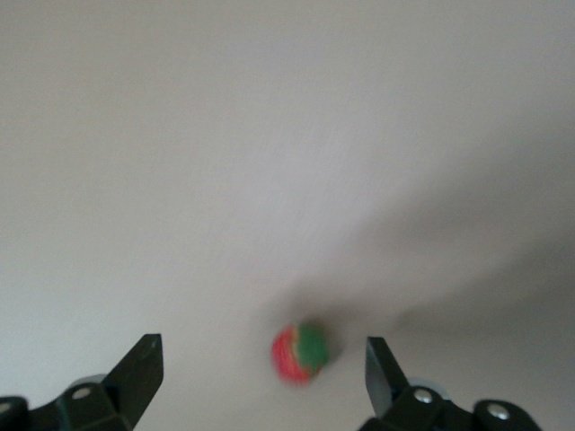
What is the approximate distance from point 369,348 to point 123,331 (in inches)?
7.77

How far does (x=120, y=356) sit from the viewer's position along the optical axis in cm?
25.9

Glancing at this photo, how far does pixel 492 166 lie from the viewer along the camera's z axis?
0.177 metres

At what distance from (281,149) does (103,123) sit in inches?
5.37

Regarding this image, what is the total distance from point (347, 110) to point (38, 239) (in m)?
0.258

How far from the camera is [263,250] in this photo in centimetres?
21.9

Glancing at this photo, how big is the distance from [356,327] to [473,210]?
0.303 ft

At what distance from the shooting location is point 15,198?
0.914ft

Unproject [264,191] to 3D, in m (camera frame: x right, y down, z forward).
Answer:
(-0.016, -0.016, 0.216)

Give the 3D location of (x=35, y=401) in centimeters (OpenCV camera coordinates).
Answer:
(-21.3, 15.5, 28.9)

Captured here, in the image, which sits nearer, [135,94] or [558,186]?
[558,186]

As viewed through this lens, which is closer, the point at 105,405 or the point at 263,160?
the point at 105,405

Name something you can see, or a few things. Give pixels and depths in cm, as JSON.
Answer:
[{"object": "green leafy cap", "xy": [313, 346], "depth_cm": 20.2}]

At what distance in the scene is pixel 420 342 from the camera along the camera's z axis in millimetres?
194

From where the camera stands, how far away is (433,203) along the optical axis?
0.613 feet

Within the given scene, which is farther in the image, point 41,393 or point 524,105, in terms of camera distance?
point 41,393

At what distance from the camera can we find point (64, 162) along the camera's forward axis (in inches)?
10.28

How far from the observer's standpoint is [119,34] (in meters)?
0.239
